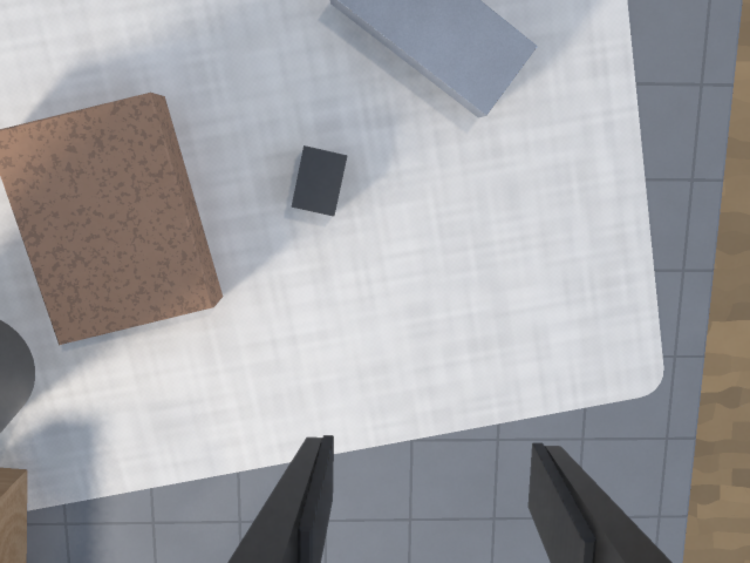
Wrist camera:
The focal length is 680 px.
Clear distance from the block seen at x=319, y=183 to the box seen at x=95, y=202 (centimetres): 4.4
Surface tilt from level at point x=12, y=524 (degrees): 90
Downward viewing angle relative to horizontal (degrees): 79
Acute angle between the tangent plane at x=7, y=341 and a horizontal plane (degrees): 84
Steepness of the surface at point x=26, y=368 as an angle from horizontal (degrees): 84
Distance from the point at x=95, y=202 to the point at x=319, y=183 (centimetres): 9.6
